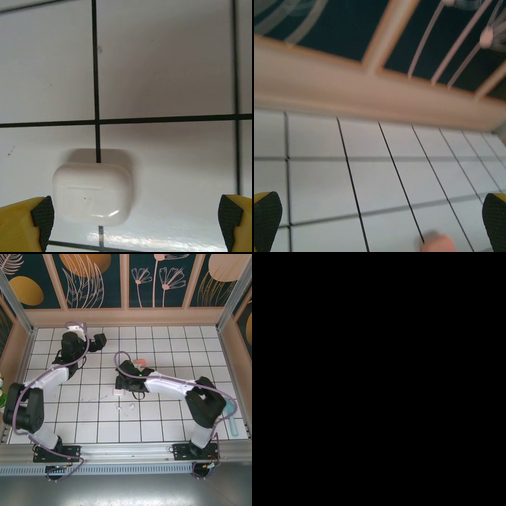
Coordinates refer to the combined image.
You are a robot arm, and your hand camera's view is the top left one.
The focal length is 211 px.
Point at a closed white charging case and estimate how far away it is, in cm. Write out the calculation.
Position in the image: (92, 193)
Edge pixels: (53, 194), (133, 194)
Span in pixels = 133 - 53 = 80 px
Actual span ~ 5.9 cm
Depth = focal length * actual span / span in pixels = 211 * 5.9 / 80 = 15.6 cm
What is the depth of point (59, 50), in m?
0.17
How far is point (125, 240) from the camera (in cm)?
15.9
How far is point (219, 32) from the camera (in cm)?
14.1
